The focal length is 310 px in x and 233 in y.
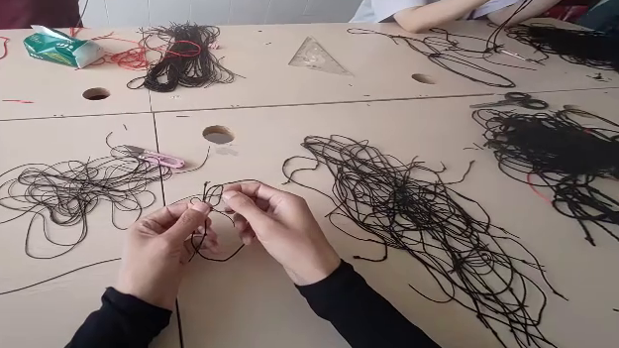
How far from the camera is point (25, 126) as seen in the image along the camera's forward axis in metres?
0.38

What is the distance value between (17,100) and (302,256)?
567 mm

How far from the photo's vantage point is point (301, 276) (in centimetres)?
31.1

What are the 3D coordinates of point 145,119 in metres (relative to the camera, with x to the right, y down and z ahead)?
(-0.262, -0.112, 0.465)

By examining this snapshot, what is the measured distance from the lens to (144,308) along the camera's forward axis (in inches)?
10.15

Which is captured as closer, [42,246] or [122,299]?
[122,299]

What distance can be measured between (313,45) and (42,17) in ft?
2.65

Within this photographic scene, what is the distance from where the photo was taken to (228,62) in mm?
658

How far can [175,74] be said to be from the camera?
0.57 meters

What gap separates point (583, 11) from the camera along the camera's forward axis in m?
3.36

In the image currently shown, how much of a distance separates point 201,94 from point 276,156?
0.22m

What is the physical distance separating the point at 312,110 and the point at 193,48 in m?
0.36

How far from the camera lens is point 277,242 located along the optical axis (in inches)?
12.10

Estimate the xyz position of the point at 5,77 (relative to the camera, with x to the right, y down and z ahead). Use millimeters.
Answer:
(-591, -241, 436)

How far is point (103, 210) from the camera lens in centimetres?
34.4

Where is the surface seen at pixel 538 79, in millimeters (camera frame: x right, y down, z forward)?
(490, -300, 898)

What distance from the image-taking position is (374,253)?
42.7 cm

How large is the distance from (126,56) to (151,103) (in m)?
0.24

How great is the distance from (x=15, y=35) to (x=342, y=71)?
2.786 feet
